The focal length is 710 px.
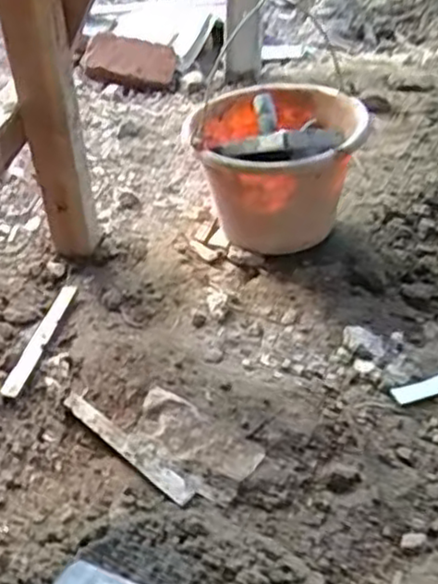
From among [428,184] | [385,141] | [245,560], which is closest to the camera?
[245,560]

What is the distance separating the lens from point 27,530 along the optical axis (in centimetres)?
68.4

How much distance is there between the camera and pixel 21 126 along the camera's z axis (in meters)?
0.85

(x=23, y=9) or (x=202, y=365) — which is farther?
(x=202, y=365)

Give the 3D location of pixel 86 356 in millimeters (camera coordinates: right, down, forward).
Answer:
(-165, 80, 871)

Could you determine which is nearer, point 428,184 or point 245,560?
point 245,560

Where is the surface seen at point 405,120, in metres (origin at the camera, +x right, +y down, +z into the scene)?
(0.339, -0.312, 1.352)

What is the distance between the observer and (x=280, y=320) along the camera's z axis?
3.019 feet

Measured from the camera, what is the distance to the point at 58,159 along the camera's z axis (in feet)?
2.93

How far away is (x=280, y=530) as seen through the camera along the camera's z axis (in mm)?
694

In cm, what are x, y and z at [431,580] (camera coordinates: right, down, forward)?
(19.6, 26.7, 65.9)

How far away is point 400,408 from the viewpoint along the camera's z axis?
816mm

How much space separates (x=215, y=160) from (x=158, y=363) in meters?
0.27

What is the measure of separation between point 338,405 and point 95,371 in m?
0.29

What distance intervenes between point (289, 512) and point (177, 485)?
116 millimetres

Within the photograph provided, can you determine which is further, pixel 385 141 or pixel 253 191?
pixel 385 141

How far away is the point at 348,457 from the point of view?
0.76 m

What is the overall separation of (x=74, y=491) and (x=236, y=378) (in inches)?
9.02

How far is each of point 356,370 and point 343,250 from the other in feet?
0.75

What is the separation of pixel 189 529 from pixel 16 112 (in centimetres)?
51.1

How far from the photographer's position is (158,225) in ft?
3.52

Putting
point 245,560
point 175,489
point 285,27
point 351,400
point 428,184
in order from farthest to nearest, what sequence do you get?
point 285,27 → point 428,184 → point 351,400 → point 175,489 → point 245,560

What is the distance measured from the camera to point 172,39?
1671 millimetres
